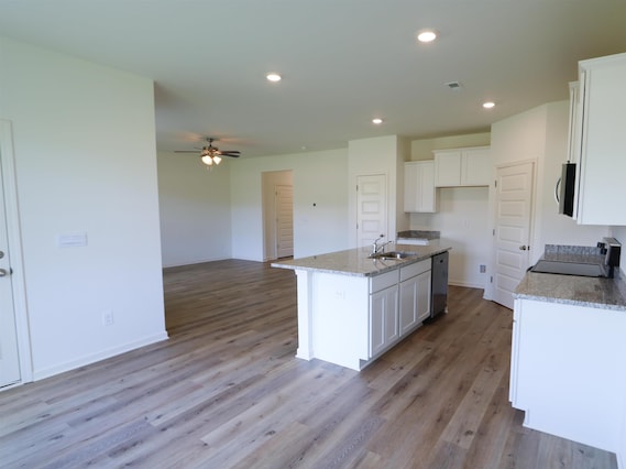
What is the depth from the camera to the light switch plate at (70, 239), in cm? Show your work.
Edges: (57, 241), (87, 238)
Actual size across the line of sight ≈ 26.5 cm
Apparent size = sqrt((87 - 57)^2 + (241 - 238)^2) = 30 px
Focal length ≈ 340 px
Depth = focal length * actual size / apparent size = 340 * 26.5 / 30 = 300.3 cm
